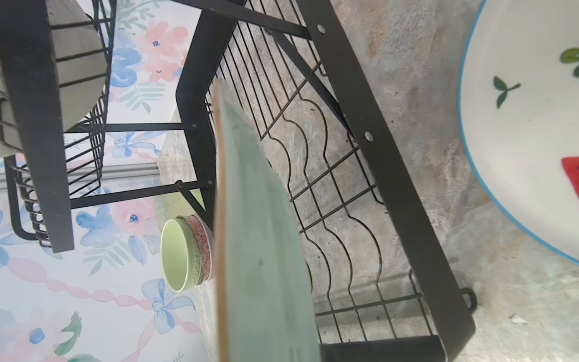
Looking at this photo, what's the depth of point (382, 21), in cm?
25.2 cm
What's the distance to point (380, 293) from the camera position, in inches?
10.6 in
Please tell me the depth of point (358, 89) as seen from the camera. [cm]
22.4 cm
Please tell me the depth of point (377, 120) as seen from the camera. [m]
0.222 m
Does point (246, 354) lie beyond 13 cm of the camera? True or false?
False
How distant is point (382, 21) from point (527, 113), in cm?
13.7 cm
